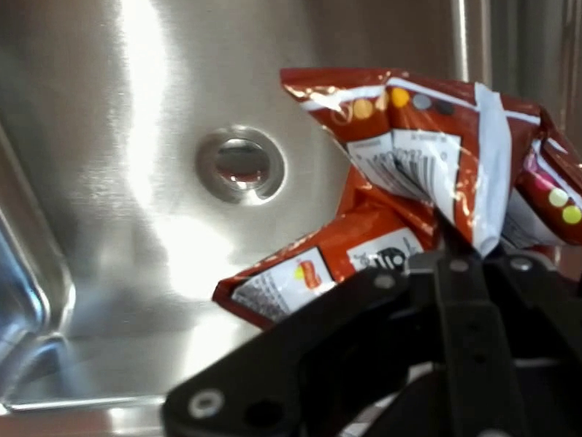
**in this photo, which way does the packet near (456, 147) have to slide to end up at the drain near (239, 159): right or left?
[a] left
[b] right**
a

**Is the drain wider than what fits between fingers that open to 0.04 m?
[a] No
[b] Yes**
b

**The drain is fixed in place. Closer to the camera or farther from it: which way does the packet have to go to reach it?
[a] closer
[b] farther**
b

